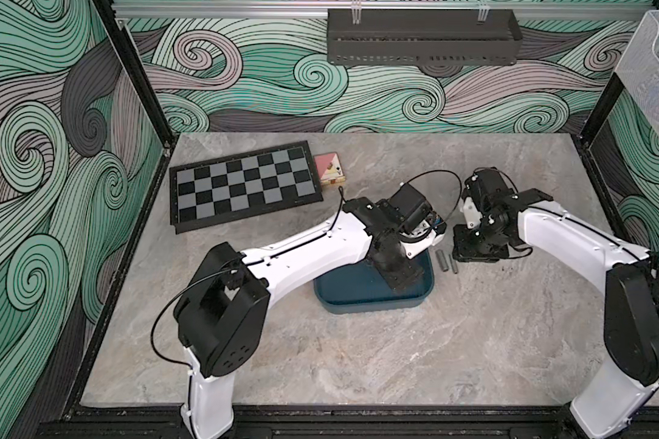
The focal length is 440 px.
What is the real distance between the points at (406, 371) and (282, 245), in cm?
45.6
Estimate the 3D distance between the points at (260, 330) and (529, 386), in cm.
58.1
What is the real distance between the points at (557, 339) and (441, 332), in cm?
23.0
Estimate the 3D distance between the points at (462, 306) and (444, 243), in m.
0.171
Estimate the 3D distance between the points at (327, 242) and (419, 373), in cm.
42.5
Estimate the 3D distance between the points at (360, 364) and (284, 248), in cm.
42.7
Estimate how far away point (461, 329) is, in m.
0.890
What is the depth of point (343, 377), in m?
0.830
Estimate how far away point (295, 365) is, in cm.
84.4
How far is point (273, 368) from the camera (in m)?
0.843
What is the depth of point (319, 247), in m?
0.553
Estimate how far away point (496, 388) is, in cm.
81.9
